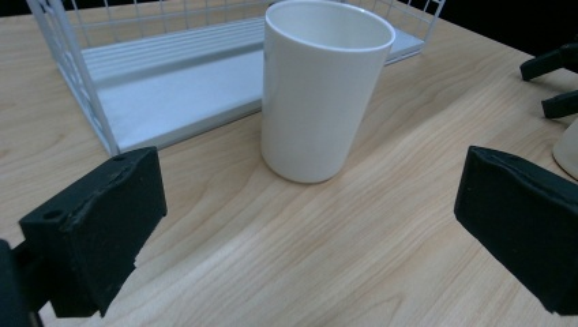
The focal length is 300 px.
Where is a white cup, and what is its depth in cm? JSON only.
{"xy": [321, 89], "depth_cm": 15.4}
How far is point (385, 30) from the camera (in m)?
0.167
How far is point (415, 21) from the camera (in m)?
0.508
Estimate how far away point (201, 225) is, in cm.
18.1
